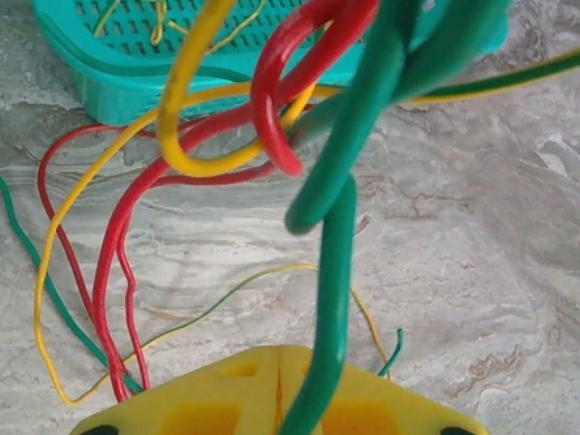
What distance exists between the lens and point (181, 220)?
0.274m

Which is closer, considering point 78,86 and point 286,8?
point 78,86

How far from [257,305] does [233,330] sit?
19mm

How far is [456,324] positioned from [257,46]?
0.742 feet

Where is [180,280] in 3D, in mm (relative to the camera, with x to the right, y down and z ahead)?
(-56, 32, 263)

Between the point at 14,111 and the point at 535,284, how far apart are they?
14.48 inches

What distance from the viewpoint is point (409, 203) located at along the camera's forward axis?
0.359 meters

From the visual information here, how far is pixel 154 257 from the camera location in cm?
26.1

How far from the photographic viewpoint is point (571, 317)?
15.73 inches

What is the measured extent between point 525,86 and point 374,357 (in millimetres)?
324

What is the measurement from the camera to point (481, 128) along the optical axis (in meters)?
0.429

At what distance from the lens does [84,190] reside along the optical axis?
0.254m

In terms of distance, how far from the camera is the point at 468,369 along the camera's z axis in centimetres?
33.5

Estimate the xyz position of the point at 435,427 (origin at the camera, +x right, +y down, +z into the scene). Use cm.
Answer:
(1.8, 2.6, 6.5)

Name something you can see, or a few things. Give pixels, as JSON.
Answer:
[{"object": "green cable", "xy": [336, 261]}]

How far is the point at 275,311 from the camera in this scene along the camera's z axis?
0.930 feet

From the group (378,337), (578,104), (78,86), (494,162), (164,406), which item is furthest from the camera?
(578,104)

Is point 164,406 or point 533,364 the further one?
point 533,364
